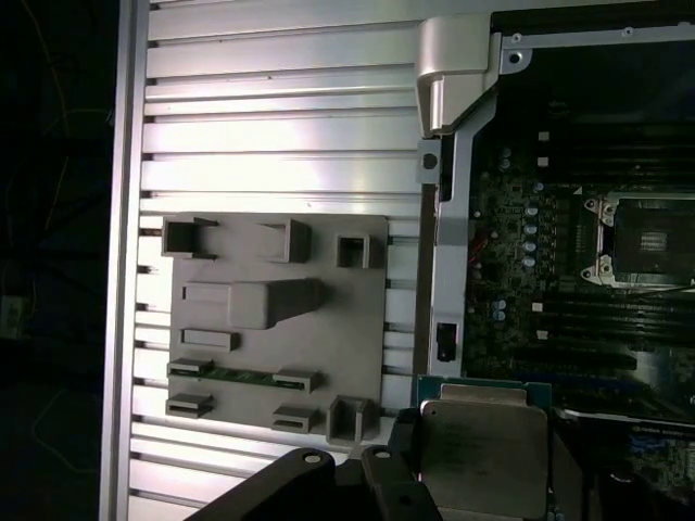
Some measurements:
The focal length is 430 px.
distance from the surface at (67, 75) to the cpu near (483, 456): 175cm
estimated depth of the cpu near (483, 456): 15cm
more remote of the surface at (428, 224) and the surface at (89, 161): the surface at (89, 161)
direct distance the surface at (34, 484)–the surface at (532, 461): 191cm
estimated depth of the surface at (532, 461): 15cm
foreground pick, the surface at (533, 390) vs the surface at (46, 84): the surface at (533, 390)
